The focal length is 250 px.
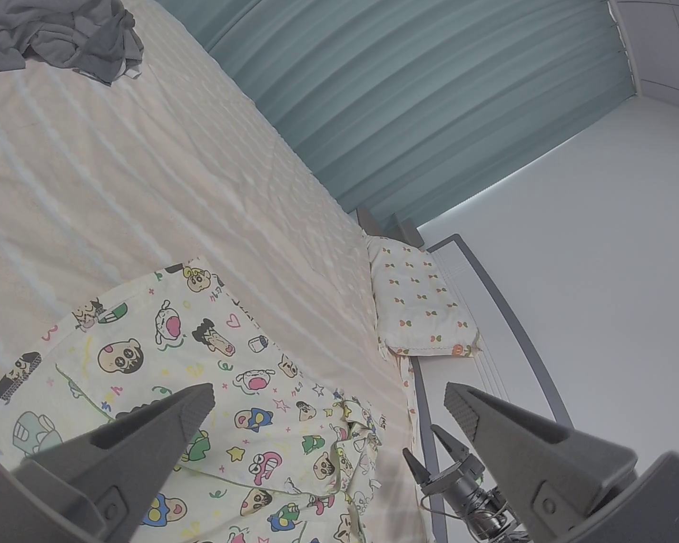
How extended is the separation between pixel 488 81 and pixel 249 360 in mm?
1718

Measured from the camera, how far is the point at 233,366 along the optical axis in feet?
1.002

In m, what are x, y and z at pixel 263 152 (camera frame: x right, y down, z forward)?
(-0.253, -0.400, 0.757)

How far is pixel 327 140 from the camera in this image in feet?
4.305

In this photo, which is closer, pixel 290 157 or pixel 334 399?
pixel 334 399

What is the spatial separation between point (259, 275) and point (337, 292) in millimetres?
285

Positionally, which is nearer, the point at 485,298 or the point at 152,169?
the point at 152,169

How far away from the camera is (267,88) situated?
110.9 cm

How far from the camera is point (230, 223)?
0.447 meters

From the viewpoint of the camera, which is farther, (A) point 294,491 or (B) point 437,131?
(B) point 437,131

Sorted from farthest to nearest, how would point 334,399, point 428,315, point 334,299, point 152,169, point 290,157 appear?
point 290,157, point 428,315, point 334,299, point 334,399, point 152,169

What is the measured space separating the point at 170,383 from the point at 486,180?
1.838m

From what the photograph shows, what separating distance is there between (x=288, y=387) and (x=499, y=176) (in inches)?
69.26

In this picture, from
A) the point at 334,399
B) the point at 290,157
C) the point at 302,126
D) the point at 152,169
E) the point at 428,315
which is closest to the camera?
the point at 152,169

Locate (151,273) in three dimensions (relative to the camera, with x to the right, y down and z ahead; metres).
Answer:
(-0.240, 0.004, 0.266)

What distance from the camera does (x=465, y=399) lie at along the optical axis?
0.080 metres

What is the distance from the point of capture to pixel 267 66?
1.032 meters

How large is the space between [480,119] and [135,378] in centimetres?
178.3

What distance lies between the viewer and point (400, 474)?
511mm

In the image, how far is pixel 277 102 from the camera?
3.810ft

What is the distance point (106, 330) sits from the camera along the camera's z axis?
189mm

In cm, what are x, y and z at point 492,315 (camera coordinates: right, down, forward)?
(61.4, 17.6, 89.5)

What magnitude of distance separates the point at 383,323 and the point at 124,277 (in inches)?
29.23
